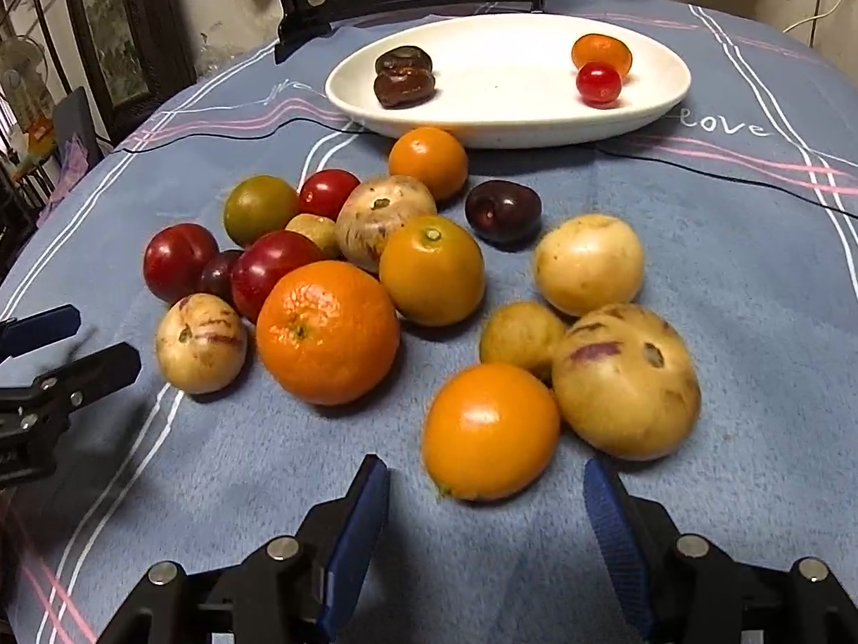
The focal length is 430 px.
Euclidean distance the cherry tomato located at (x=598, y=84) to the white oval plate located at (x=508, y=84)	8 centimeters
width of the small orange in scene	3 centimeters
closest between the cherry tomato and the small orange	the small orange
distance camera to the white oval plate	27 centimeters
